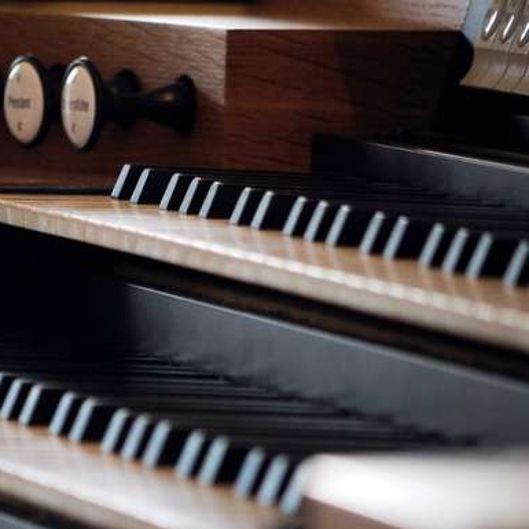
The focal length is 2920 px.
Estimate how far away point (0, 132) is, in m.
1.229
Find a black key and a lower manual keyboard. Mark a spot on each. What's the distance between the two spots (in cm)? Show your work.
Black key: at (349, 227), depth: about 94.1 cm
Lower manual keyboard: at (79, 433), depth: about 92.1 cm
Gap in the image plane: about 10.9 cm
Depth gap = 94.1 - 92.1 = 2.0 cm
Total distance = sqrt(gap in the image plane^2 + depth gap^2) = sqrt(10.9^2 + 2.0^2) = 11.1 cm
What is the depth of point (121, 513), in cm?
84.5
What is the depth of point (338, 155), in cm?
109.1
